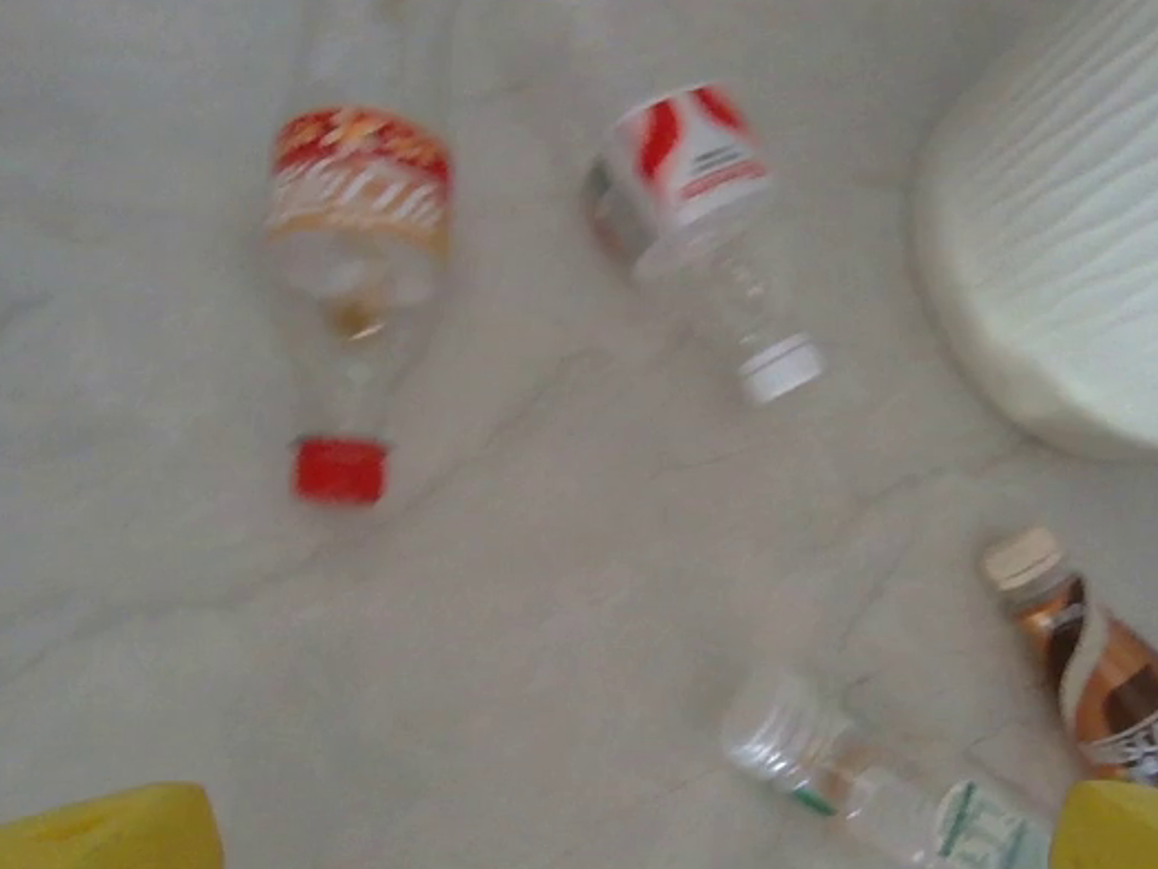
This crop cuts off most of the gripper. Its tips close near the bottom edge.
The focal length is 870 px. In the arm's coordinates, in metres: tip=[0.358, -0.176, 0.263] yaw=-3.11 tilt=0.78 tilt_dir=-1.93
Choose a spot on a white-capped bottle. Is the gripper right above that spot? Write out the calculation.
White-capped bottle: at (697, 189)
Going straight down, the gripper lands at: (395, 754)
Offset right in the image ≈ 0.090 m
Offset up in the image ≈ 0.204 m
Image right, in the arm's axes = (cos(yaw), sin(yaw)) = (cos(-3.11), sin(-3.11)) = (-1.000, -0.032)
Image up, in the arm's axes = (-sin(yaw), cos(yaw)) = (0.032, -1.000)
Move = offset right × image right + offset up × image up = 0.090 × (-1.000, -0.032) + 0.204 × (0.032, -1.000) = (-0.083, -0.207) m
New position = tip + move = (0.358, -0.176) + (-0.083, -0.207) = (0.275, -0.383) m
Length of the move = √((-0.083)² + (-0.207)²) = 0.223 m
Lined up (within 0.02 m)? 0.223 ≥ 0.02, so no
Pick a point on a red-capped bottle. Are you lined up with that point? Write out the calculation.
Red-capped bottle: at (356, 233)
Going straight down, the gripper lands at: (395, 754)
Offset right in the image ≈ -0.029 m
Offset up in the image ≈ 0.165 m
Image right, in the arm's axes = (cos(yaw), sin(yaw)) = (cos(-3.11), sin(-3.11)) = (-1.000, -0.032)
Image up, in the arm's axes = (-sin(yaw), cos(yaw)) = (0.032, -1.000)
Move = offset right × image right + offset up × image up = -0.029 × (-1.000, -0.032) + 0.165 × (0.032, -1.000) = (0.034, -0.164) m
New position = tip + move = (0.358, -0.176) + (0.034, -0.164) = (0.392, -0.340) m
Length of the move = √(0.034² + (-0.164)²) = 0.167 m
Lined up (within 0.02 m)? 0.167 ≥ 0.02, so no
